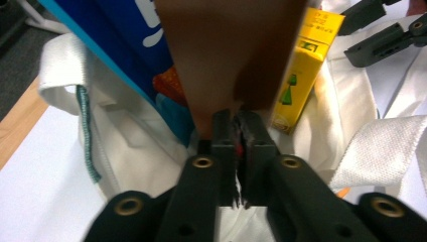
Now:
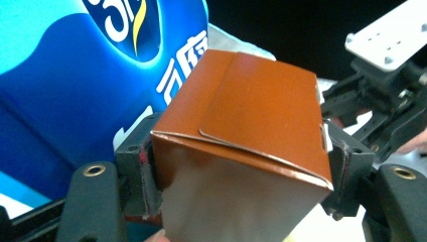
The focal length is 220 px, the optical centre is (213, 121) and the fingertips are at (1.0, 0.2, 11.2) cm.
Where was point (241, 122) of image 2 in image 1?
out of view
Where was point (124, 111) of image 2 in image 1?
out of view
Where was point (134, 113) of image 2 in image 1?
out of view
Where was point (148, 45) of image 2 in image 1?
out of view
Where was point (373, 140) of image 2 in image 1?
out of view
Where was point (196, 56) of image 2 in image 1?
out of view
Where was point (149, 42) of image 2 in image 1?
out of view
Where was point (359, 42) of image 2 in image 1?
out of view
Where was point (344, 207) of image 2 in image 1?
[368, 13]
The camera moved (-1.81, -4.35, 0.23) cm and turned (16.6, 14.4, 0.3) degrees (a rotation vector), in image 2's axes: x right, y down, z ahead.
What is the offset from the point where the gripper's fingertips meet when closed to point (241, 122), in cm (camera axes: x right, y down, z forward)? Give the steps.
In image 1: out of view, so can't triangulate
Estimated depth ≈ 7.4 cm
Right of the camera = (x − centre x) × depth ÷ focal length = (241 − 213) × 7.4 ÷ 220 = 0.9 cm
Down from the camera = (y − centre y) × depth ÷ focal length = (122 − 121) × 7.4 ÷ 220 = 0.0 cm
From the fingertips = (right, down, depth) − fingertips = (0.9, 0.0, 7.4) − (1.0, 0.2, 11.2) = (-0.1, -0.2, -3.8) cm
Between the fingers? maybe
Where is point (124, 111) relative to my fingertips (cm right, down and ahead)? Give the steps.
In image 1: out of view, so can't triangulate
Estimated depth ≈ 9.6 cm
Right of the camera = (x − centre x) × depth ÷ focal length = (124 − 213) × 9.6 ÷ 220 = -3.9 cm
Down from the camera = (y − centre y) × depth ÷ focal length = (111 − 121) × 9.6 ÷ 220 = -0.4 cm
From the fingertips = (right, down, depth) − fingertips = (-3.9, -0.4, 9.6) − (1.0, 0.2, 11.2) = (-4.9, -0.6, -1.6) cm
Between the fingers? maybe
